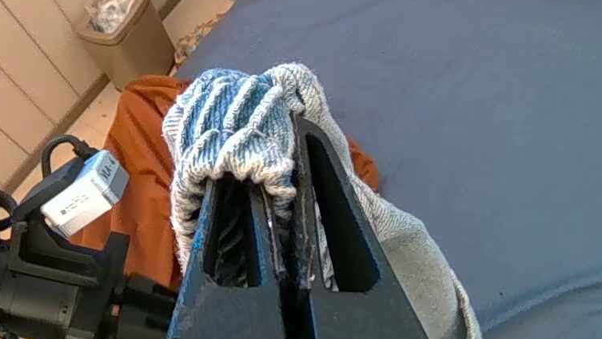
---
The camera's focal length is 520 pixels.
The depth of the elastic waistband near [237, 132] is 11.5 centimetres.
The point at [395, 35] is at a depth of 93.2 centimetres.
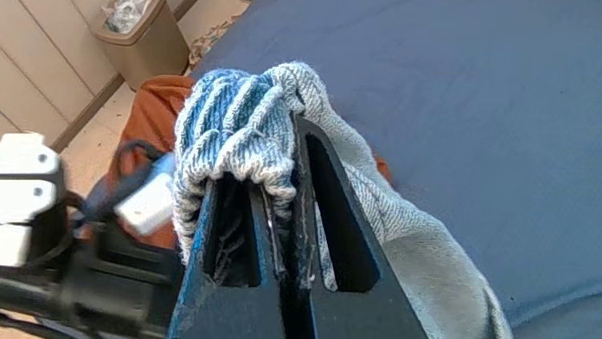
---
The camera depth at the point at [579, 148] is 79.3 centimetres.
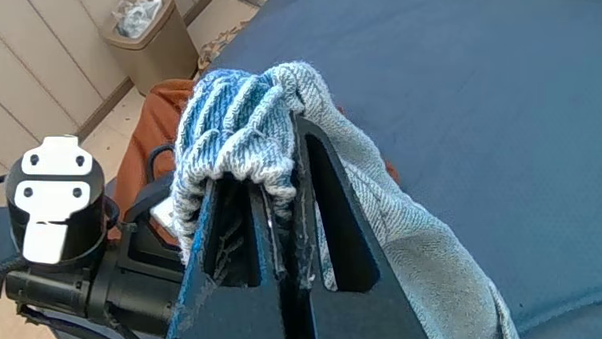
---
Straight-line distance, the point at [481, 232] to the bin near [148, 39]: 118.6 centimetres.
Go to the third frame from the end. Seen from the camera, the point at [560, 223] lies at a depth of 73.5 centimetres.
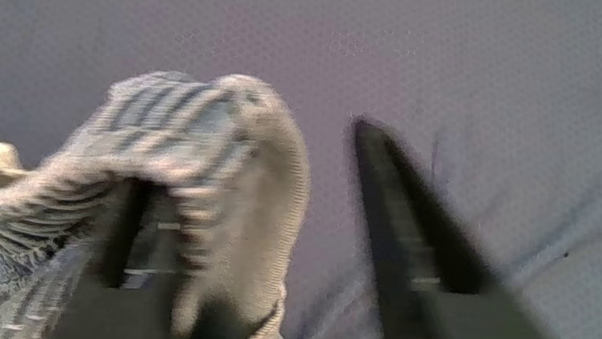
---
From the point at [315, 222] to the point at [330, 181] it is 3.8 centimetres.
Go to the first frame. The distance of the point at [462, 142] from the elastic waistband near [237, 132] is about 73.5 centimetres.
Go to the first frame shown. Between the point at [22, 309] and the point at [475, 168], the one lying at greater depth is the point at [475, 168].
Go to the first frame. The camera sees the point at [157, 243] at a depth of 73.8 centimetres.
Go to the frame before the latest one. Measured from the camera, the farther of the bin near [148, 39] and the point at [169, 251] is the bin near [148, 39].
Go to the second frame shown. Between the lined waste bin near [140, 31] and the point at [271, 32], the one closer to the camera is the point at [271, 32].
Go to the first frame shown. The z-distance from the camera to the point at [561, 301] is 69.3 centimetres.
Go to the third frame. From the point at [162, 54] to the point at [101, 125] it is 38.7 centimetres.
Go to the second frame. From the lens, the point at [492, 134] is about 81.8 centimetres away.
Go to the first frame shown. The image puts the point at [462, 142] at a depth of 80.6 centimetres.
